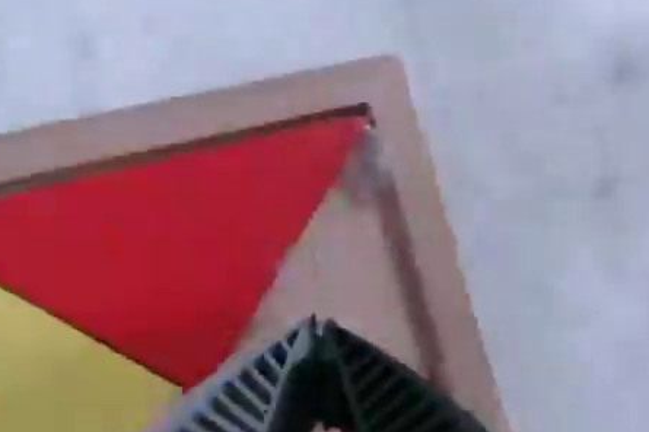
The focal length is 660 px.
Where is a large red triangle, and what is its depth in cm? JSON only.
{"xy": [155, 238], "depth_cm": 13.8}
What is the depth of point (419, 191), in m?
0.148
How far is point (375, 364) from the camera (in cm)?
11.1
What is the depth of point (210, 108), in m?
0.142
